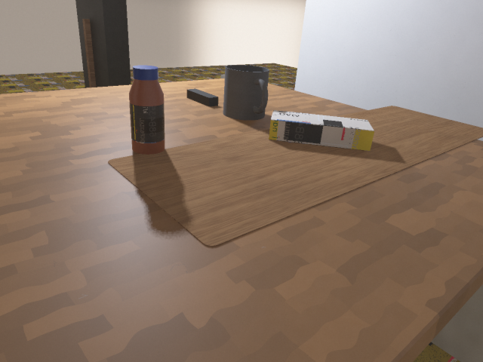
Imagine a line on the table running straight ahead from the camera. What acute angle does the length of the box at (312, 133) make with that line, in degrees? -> 83
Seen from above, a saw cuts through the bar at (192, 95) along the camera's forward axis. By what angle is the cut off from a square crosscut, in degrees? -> 51
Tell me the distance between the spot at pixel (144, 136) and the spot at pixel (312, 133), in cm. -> 24.3
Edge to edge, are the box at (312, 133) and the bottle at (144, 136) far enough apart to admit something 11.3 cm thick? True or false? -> true
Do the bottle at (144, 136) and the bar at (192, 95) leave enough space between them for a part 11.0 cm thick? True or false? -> true
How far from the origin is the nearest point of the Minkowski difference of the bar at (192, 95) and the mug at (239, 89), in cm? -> 3.5
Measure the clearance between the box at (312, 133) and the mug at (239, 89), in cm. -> 2.0
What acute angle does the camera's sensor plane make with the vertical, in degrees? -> 25
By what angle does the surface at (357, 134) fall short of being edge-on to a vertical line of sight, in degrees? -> 0
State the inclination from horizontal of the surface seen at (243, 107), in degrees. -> 90
